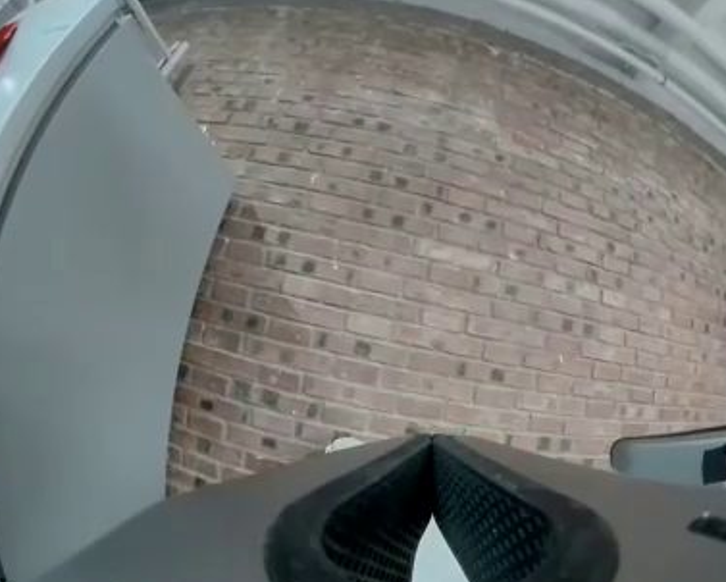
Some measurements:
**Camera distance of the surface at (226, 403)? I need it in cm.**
around 71.4 centimeters

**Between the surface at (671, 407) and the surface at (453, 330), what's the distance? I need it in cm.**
around 86.8 centimeters

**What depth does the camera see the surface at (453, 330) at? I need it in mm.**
around 709 millimeters

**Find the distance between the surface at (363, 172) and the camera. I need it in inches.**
around 31.3 inches

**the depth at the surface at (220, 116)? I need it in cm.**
around 86.1 centimeters

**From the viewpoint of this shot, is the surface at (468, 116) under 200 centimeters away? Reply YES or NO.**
YES

